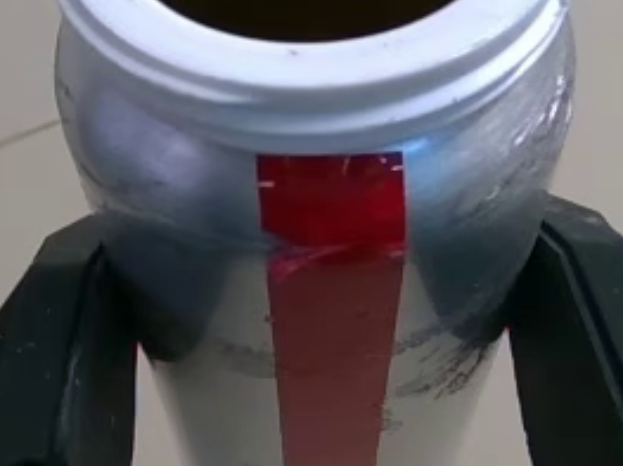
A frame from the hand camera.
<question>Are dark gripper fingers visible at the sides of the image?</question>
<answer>Yes, they are visible.</answer>
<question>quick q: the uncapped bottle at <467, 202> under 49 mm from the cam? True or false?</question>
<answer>False</answer>
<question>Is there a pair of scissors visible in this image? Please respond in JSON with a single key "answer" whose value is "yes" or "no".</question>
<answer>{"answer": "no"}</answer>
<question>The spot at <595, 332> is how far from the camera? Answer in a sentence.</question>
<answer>The spot at <595, 332> appears at a camera distance of 90 mm.</answer>
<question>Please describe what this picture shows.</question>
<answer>The picture shows a close-up of a shiny, silver, open-mouthed container with a vertical red strip on its front, positioned between two dark gripper fingers above a pale surface.</answer>
